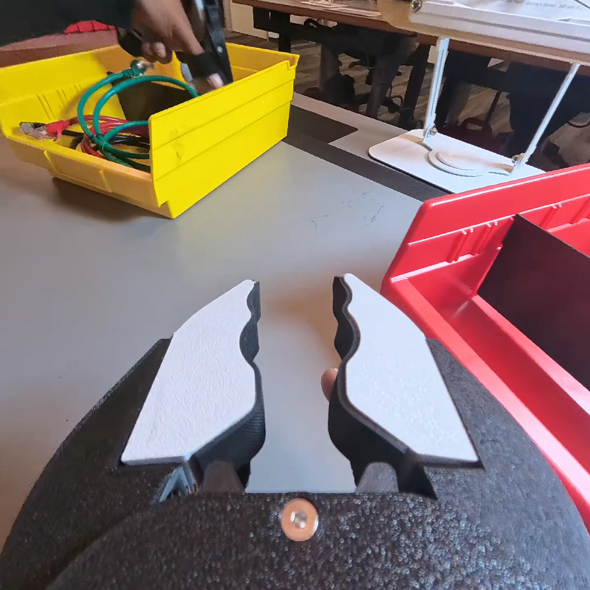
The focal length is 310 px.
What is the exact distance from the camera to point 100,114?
1.285 ft

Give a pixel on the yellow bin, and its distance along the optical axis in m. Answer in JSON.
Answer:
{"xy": [218, 134], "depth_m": 0.339}

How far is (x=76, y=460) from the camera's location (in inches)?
2.42

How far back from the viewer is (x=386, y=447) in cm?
6.4

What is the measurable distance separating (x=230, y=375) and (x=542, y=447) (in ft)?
0.481

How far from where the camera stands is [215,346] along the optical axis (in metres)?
0.090

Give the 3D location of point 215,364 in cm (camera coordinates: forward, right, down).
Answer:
(8.4, -2.1, 1.9)

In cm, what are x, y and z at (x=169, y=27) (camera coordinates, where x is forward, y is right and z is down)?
(33.9, -13.2, -28.4)

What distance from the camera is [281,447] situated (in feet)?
0.595

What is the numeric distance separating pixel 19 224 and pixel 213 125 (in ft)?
0.719

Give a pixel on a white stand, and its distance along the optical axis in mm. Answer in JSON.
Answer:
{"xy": [450, 157], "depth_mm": 448}

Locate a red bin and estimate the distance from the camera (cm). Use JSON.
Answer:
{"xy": [529, 293], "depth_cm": 22.2}

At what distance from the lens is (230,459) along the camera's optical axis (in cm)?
6.9

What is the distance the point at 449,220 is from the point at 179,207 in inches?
10.36

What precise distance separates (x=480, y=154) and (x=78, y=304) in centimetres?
54.4

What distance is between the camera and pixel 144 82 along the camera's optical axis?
38.7 cm

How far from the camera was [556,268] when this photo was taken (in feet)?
0.660
